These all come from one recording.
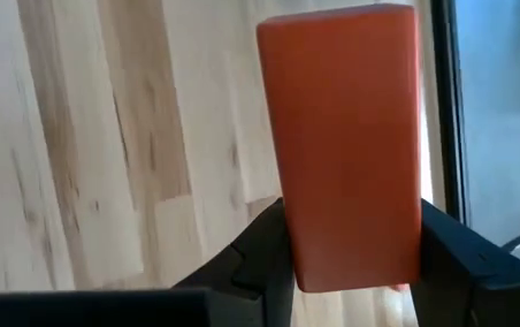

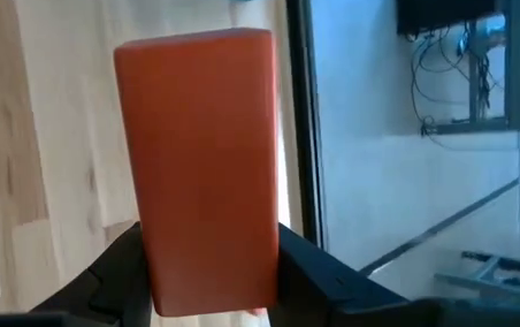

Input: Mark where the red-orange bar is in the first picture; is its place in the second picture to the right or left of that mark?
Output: Left.
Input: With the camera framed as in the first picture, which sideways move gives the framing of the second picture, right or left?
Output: Right.
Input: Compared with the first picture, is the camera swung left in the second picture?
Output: No.
